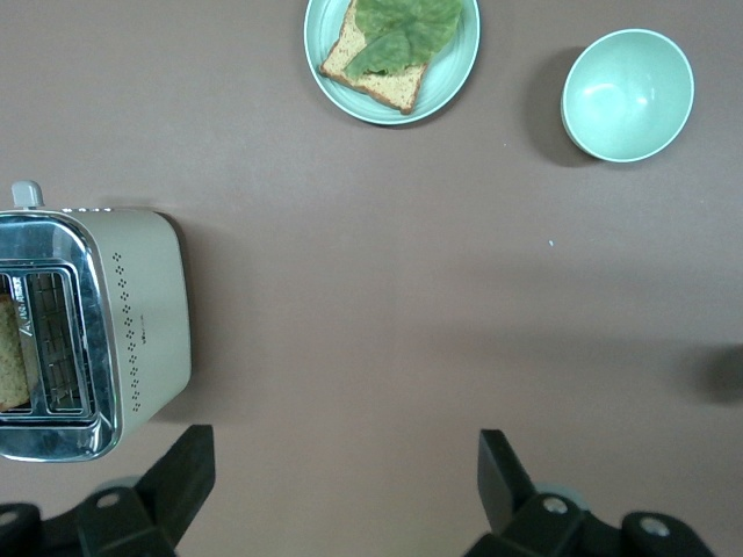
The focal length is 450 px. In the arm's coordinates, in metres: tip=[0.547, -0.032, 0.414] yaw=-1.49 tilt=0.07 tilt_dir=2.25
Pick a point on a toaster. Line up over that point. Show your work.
Toaster: at (96, 339)
Where the gripper would land: (386, 289)
Error right in the picture ≈ -0.270 m
Error up in the picture ≈ -0.020 m
Picture right, in the arm's axes = (cos(yaw), sin(yaw)) = (cos(-1.49), sin(-1.49)) = (0.081, -0.997)
Picture up, in the arm's axes = (-sin(yaw), cos(yaw)) = (0.997, 0.081)
Move = error right · picture right + error up · picture up = -0.270 · (0.081, -0.997) + (-0.020) · (0.997, 0.081) = (-0.042, 0.268) m
New position = tip + move = (0.547, -0.032) + (-0.042, 0.268) = (0.505, 0.236) m
Distance to move = √((-0.042)² + 0.268²) = 0.271 m
Lined up before moving (within 0.02 m)? 0.271 ≥ 0.02, so no
